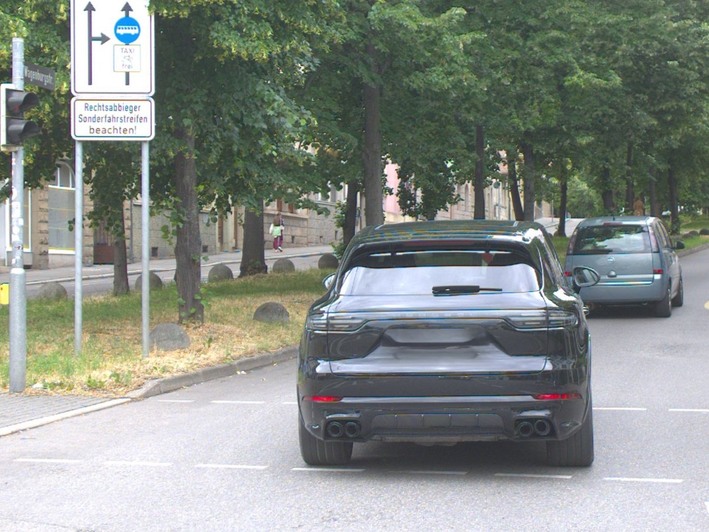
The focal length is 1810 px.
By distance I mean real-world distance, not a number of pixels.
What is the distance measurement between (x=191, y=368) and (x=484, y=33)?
11194 millimetres

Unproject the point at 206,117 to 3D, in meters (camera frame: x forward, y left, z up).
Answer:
(21.64, 1.77, 1.77)

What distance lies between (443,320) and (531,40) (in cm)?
1981

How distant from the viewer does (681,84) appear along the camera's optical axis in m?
41.9

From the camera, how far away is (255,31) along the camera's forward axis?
20351 mm

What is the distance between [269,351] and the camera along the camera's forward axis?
68.5 feet

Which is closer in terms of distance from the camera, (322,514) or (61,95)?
(322,514)

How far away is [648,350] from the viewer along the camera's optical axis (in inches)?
876

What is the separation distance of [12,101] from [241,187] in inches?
176

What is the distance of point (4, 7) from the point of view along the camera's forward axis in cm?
2004

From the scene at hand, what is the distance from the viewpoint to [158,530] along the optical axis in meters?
9.82

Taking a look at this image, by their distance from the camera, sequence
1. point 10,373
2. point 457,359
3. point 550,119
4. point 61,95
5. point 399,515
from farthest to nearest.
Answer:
point 550,119 > point 61,95 > point 10,373 > point 457,359 > point 399,515

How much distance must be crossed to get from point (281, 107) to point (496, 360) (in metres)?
9.77

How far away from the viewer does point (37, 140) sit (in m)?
17.2

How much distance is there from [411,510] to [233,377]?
8.75m

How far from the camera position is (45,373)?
18237mm

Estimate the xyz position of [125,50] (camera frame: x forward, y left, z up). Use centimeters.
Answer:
(1931, 245, 229)

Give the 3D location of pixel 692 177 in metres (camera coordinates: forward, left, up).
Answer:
(73.46, -13.60, 3.53)

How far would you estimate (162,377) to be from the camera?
1789 cm

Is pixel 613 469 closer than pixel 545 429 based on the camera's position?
No

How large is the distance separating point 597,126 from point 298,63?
2025 centimetres

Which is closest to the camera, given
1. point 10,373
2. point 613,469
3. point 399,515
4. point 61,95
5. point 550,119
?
point 399,515

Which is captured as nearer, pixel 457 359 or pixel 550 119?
pixel 457 359
